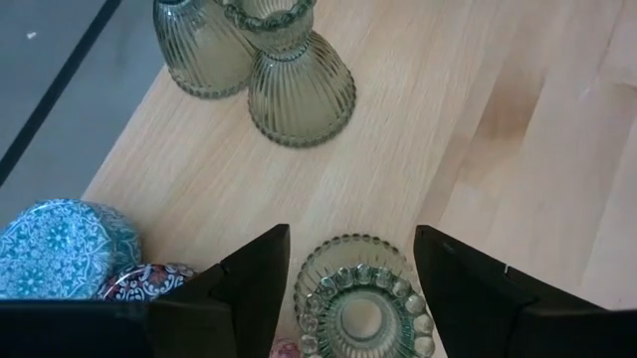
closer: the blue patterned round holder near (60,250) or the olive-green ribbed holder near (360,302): The olive-green ribbed holder
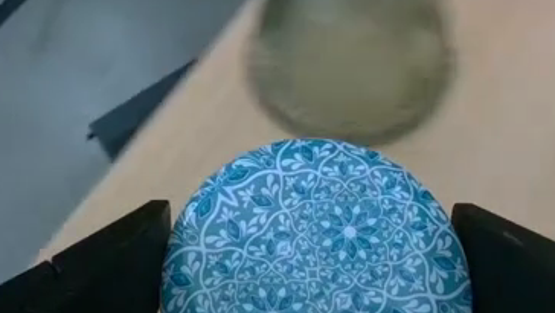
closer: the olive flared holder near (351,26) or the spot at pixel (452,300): The spot at pixel (452,300)
